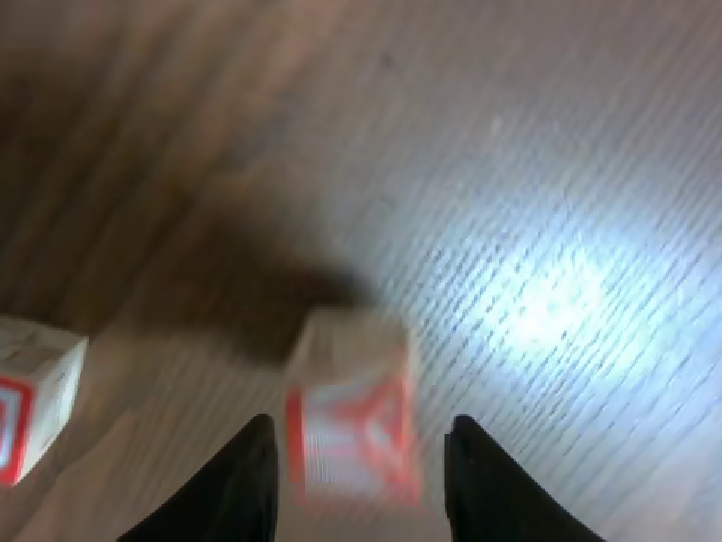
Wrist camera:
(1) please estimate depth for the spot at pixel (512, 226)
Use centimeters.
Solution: 15.0
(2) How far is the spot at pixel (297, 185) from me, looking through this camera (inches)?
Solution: 5.5
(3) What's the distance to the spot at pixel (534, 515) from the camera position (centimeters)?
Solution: 6.2
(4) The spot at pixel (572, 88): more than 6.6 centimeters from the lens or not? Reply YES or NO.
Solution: YES
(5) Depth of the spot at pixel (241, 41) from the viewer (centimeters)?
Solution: 13.0
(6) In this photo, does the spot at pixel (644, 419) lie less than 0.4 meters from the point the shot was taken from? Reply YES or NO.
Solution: YES
